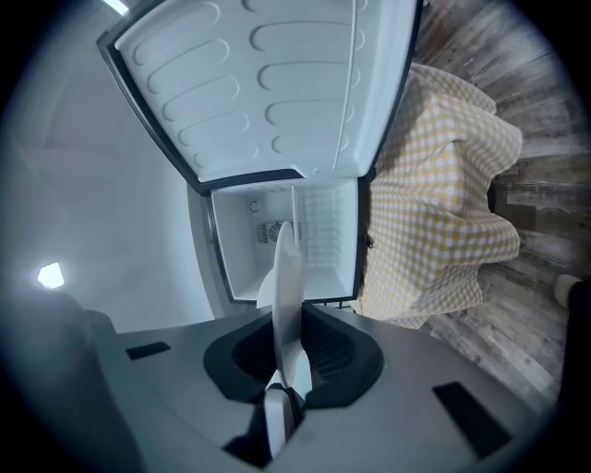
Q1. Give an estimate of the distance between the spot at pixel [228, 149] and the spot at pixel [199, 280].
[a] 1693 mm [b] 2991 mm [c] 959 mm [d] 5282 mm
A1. [a]

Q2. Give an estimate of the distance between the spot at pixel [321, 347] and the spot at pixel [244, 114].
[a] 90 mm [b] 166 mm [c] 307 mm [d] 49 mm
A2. [c]

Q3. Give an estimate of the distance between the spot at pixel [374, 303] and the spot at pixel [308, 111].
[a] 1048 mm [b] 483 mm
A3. [b]

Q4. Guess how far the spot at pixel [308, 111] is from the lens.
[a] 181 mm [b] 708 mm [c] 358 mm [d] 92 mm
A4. [a]

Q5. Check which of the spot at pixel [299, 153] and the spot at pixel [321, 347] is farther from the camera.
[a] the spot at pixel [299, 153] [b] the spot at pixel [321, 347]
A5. [a]

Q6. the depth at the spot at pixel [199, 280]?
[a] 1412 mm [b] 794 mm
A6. [a]

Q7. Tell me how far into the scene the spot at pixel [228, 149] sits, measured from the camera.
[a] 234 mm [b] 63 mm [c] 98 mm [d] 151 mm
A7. [a]

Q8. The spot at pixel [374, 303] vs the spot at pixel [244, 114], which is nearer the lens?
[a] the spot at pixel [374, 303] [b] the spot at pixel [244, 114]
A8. [b]

